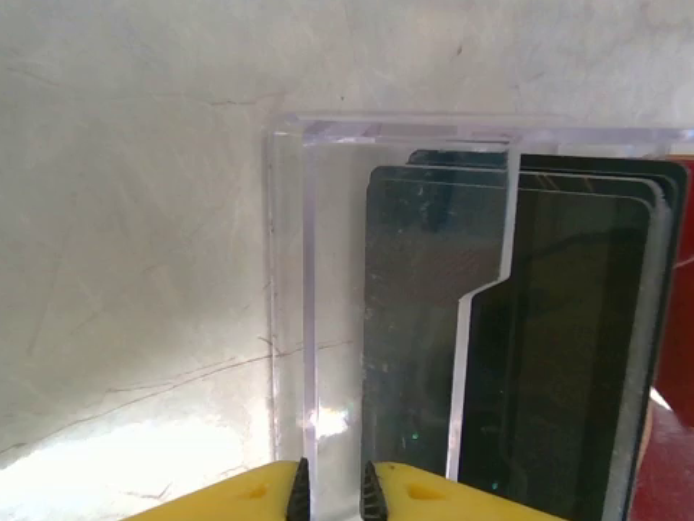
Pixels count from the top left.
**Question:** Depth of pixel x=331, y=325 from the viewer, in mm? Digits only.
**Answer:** 131

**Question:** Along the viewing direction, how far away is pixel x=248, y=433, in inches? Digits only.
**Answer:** 4.9

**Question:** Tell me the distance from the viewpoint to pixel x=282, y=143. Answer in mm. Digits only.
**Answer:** 115

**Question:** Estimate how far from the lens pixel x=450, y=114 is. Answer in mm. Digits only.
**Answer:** 140

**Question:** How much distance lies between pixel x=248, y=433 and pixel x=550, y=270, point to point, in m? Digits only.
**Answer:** 0.072

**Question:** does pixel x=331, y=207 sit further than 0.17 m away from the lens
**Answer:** Nope.

